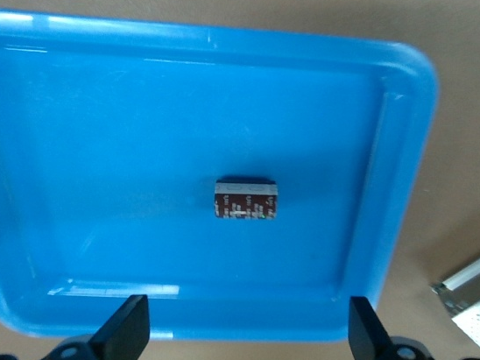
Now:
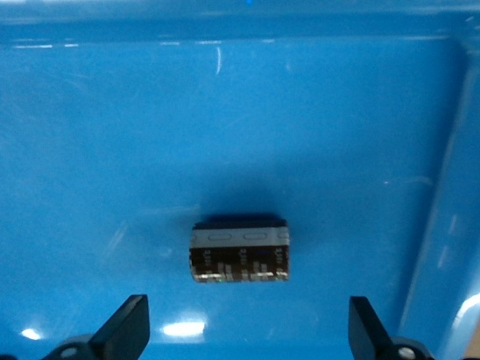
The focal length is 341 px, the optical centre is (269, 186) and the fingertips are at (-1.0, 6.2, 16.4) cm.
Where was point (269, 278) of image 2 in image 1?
[263, 216]
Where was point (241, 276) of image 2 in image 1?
[246, 213]
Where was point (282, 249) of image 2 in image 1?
[273, 197]
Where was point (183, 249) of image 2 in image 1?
[208, 195]
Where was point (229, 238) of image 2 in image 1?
[240, 189]
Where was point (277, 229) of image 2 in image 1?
[270, 185]
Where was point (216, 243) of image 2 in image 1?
[232, 191]
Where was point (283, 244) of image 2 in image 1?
[273, 194]
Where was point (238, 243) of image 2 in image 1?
[246, 192]
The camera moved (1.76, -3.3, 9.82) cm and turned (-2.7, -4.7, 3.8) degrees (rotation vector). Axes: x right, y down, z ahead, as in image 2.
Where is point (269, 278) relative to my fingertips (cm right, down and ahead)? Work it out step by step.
In image 1: (263, 216)
Lens distortion: small
Without the rotation = (263, 216) rotated by (2.7, 4.7, -3.8) degrees = (292, 199)
Disparity in y = 199 - 278 = -79 px
Pixels from centre = 199 - 186 = 13 px
Depth = (focal length * move down - pixels from centre * move ahead) / disparity = (341 * (-3.3) - 13 * 9.82) / (-79) = (-1125.3 - 127.66) / (-79) = -1252.96 / (-79) = 15.9 cm
Right of the camera = (x - centre x) * depth / focal length = (269 - 269) * 15.9 / 341 = 0.0 cm
Down from the camera = (y - centre y) * depth / focal length = (278 - 186) * 15.9 / 341 = 4.3 cm
From the fingertips = (right, down, depth) - fingertips = (0.0, 4.3, 15.9) - (-1.0, 6.2, 16.4) = (1.0, -1.9, -0.5) cm
Is that point where the fingertips would close? no
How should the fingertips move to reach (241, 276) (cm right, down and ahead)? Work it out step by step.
In image 1: (246, 213)
Lens distortion: small
Without the rotation = (246, 213) rotated by (2.7, 4.7, -3.8) degrees = (275, 197)
Disparity in y = 197 - 276 = -79 px
Pixels from centre = 197 - 186 = 11 px
Depth = (focal length * move down - pixels from centre * move ahead) / disparity = (341 * (-3.3) - 11 * 9.82) / (-79) = (-1125.3 - 108.02) / (-79) = -1233.32 / (-79) = 15.6 cm
Right of the camera = (x - centre x) * depth / focal length = (241 - 269) * 15.6 / 341 = -1.3 cm
Down from the camera = (y - centre y) * depth / focal length = (276 - 186) * 15.6 / 341 = 4.1 cm
From the fingertips = (right, down, depth) - fingertips = (-1.3, 4.1, 15.6) - (-1.0, 6.2, 16.4) = (-0.3, -2.1, -0.8) cm
Is that point where the fingertips would close? no
